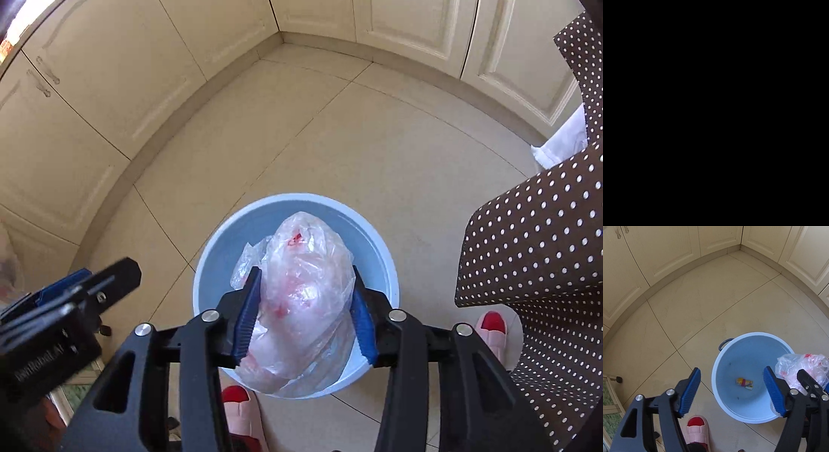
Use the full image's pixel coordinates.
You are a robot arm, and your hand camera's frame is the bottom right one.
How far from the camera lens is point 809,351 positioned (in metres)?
0.509

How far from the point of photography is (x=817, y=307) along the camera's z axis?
60.7 centimetres

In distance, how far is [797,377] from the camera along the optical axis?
122mm

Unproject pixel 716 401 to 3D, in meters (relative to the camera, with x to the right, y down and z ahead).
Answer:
(-0.007, 0.284, 0.470)

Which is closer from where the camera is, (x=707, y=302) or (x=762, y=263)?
(x=707, y=302)

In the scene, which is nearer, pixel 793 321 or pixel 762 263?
pixel 793 321

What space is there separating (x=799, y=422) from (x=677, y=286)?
861mm

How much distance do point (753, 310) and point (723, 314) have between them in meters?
0.175

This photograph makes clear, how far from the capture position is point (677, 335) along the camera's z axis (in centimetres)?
59.2

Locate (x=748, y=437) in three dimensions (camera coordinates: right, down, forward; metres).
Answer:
(0.136, 0.482, 0.389)

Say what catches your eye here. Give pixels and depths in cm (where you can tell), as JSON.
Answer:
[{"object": "pink band", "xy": [744, 381]}, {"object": "light blue bucket", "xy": [716, 364], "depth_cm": 27.2}]

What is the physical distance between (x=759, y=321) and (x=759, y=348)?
0.272 metres

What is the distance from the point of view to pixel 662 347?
573 mm

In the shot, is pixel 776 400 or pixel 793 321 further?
pixel 793 321

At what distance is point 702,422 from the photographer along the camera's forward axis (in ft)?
1.370

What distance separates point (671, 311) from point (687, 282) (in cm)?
24.6

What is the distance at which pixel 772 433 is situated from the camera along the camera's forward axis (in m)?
0.379

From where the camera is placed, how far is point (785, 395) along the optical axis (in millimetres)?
67
